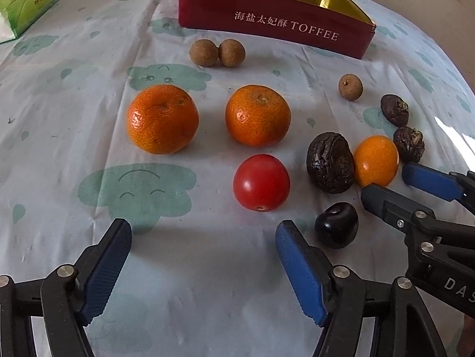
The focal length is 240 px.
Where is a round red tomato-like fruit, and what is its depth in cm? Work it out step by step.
Pixel: (261, 183)
Edges: (232, 183), (290, 183)
Apparent span = 290 - 232 = 58 px
True span ≈ 3.0 cm
Distance = focal length · true span / apparent span = 240 · 3.0 / 58 = 12.4 cm
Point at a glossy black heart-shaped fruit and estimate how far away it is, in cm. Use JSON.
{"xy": [336, 225], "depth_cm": 11.0}
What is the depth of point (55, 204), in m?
0.124
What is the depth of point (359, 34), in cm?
21.0
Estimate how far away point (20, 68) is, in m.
0.190
